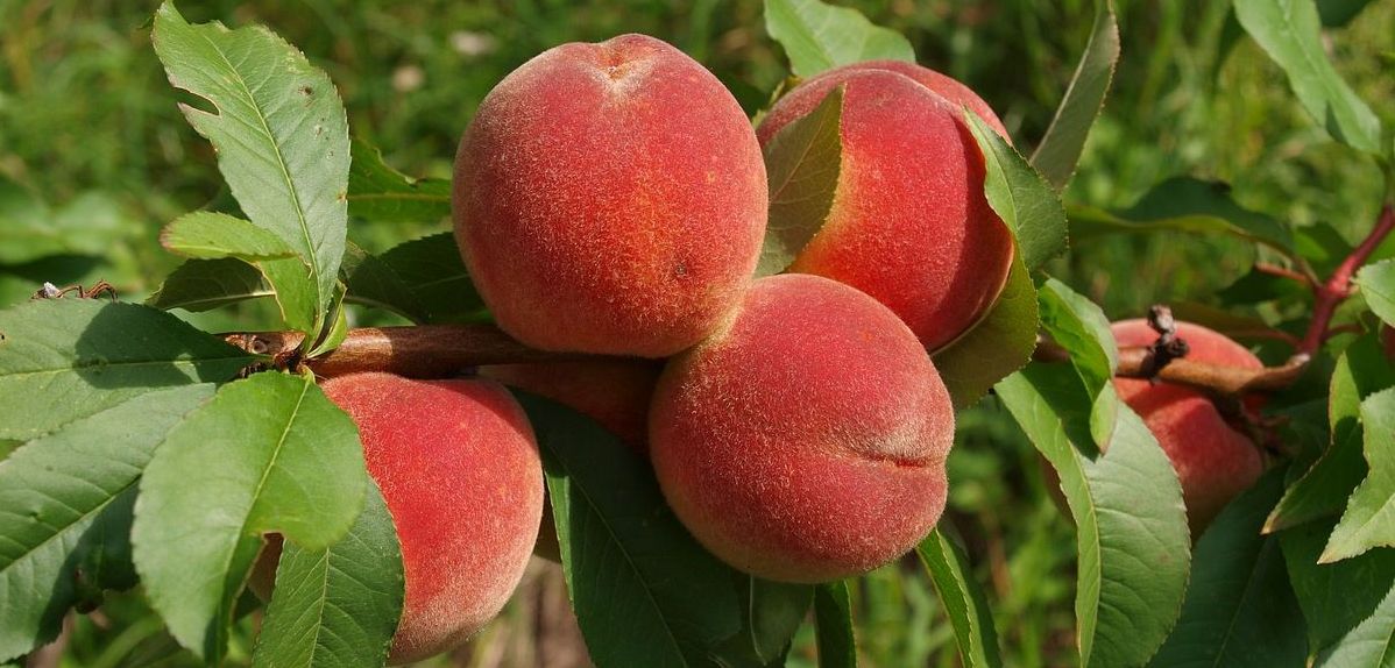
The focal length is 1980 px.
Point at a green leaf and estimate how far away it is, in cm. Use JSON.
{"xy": [240, 498], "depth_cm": 39.2}
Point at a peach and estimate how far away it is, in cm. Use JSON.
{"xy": [611, 199], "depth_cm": 43.1}
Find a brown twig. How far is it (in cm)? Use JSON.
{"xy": [405, 350], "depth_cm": 45.8}
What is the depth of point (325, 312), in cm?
44.0
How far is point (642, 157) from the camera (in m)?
0.432
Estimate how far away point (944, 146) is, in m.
0.473
